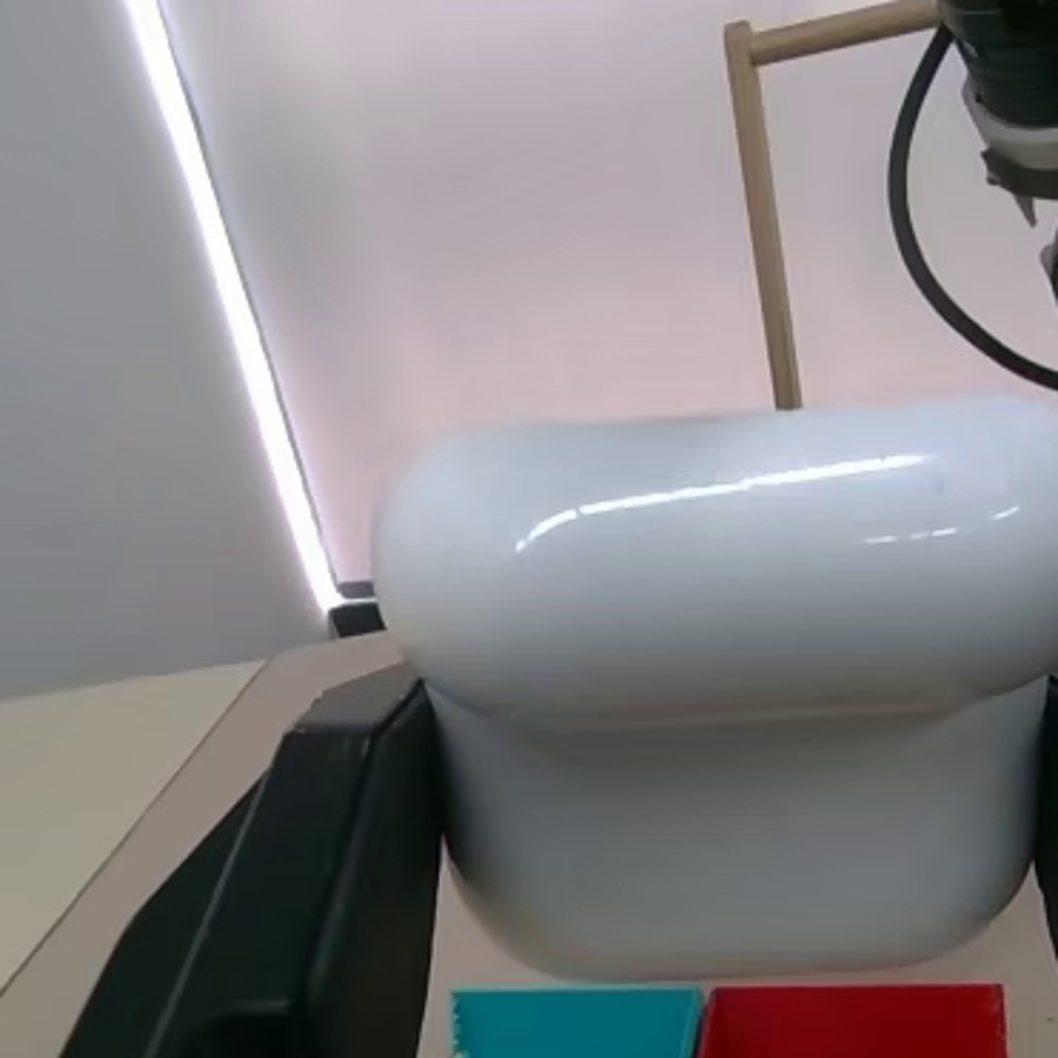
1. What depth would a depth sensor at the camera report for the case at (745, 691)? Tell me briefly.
7.9 centimetres, roughly.
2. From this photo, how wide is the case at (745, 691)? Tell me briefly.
Looks like 4.7 centimetres.
